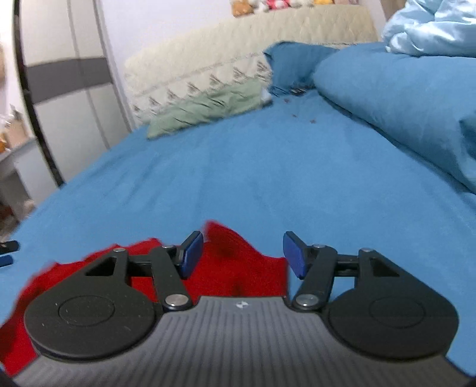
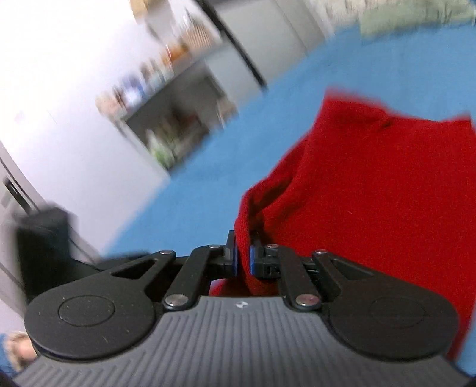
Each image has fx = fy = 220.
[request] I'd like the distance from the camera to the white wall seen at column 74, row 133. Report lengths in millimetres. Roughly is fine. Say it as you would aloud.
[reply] One thousand three millimetres
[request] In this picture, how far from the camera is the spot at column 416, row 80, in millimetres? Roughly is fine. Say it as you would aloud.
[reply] Three hundred thirty-five millimetres
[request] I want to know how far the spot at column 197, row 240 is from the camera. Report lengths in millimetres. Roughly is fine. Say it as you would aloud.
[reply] Three hundred fifty-seven millimetres
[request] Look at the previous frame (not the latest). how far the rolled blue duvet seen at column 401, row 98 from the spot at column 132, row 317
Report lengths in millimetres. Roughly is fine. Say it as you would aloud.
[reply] Four hundred twenty-two millimetres
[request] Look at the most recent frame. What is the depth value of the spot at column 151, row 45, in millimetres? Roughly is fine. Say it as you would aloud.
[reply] One thousand one hundred thirty-one millimetres
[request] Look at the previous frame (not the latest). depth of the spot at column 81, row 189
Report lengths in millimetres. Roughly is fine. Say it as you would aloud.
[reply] Six hundred forty-two millimetres
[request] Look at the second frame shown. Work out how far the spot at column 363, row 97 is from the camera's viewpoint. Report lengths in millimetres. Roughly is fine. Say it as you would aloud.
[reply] Four hundred eleven millimetres
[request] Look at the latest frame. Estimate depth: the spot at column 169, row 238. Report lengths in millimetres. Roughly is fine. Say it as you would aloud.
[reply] Four hundred twelve millimetres
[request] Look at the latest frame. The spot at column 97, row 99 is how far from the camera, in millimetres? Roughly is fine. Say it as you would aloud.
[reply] One thousand forty-four millimetres
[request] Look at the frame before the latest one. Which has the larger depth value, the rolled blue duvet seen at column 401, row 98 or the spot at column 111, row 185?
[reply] The spot at column 111, row 185
